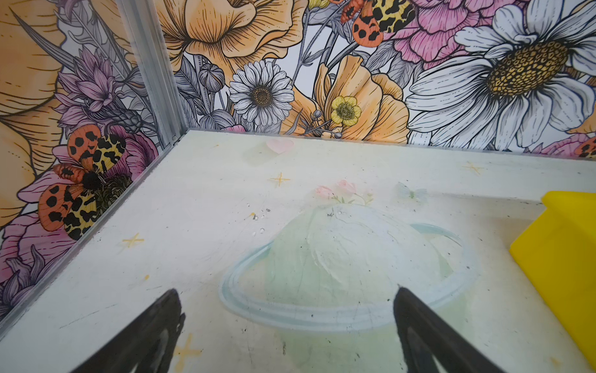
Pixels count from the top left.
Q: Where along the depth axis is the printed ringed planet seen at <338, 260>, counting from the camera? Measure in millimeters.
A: Approx. 242 mm
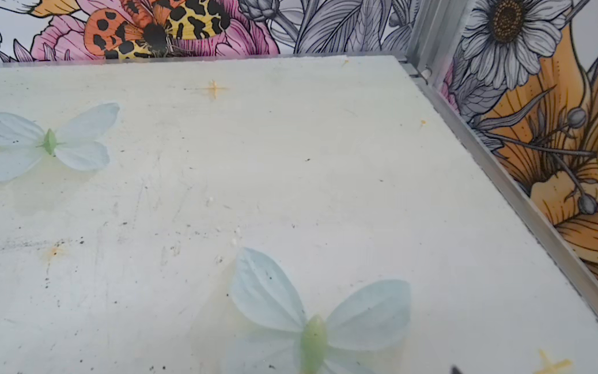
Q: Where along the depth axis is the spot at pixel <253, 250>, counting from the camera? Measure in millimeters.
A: Approx. 240 mm
